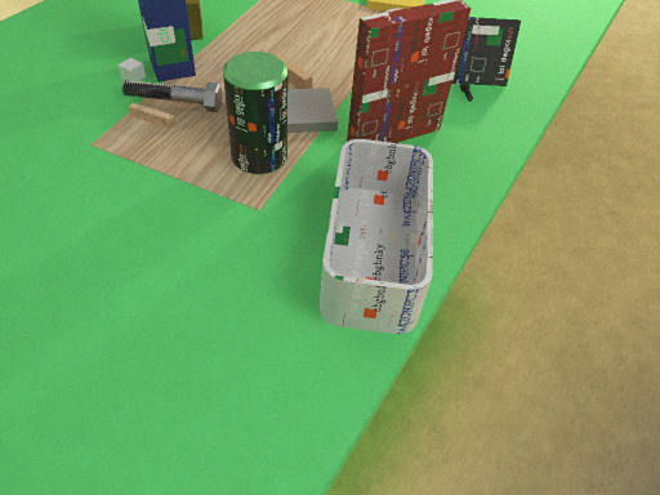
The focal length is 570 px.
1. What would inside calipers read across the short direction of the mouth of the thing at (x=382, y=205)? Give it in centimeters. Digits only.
8.5
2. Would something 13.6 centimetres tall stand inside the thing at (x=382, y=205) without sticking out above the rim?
no
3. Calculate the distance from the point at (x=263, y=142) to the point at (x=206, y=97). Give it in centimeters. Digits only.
13.9
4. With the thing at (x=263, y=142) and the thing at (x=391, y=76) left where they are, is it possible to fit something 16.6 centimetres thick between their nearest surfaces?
no
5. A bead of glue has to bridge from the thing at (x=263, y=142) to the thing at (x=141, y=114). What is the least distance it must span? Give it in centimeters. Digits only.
8.6
